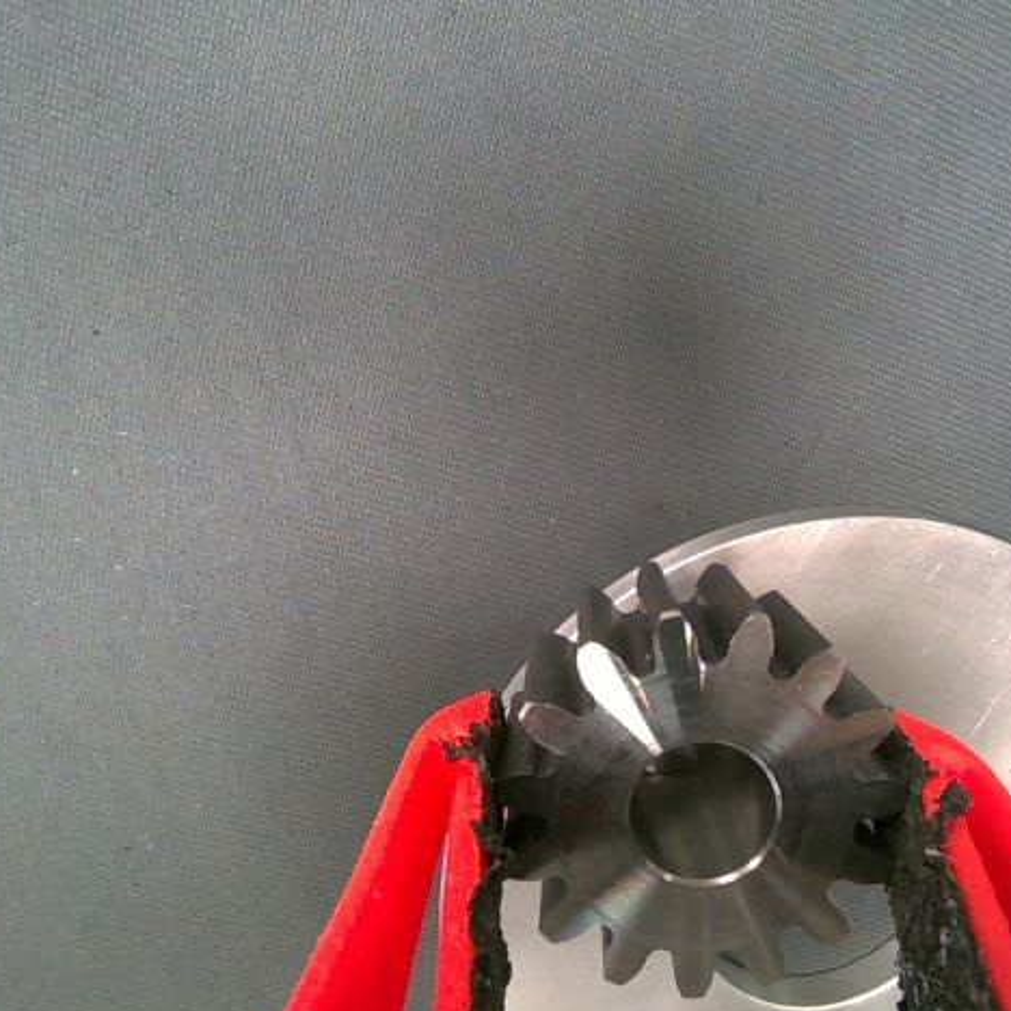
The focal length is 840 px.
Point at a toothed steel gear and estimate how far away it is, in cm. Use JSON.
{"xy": [692, 778], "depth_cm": 8.5}
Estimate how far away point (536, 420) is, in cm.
12.8
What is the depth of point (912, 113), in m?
0.125
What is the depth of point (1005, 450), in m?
0.140
